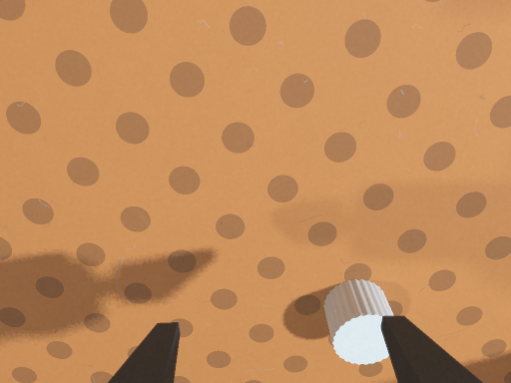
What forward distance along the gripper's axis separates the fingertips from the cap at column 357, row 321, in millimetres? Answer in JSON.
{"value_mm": 47}
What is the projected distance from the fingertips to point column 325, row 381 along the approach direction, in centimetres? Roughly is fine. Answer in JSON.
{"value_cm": 7}
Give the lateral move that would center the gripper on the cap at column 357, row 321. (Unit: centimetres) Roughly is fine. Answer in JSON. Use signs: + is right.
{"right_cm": 4}
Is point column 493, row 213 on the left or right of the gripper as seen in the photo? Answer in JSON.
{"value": "right"}
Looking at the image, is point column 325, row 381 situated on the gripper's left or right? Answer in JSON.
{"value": "right"}
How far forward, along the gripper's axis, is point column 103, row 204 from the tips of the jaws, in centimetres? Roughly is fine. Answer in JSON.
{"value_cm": 8}
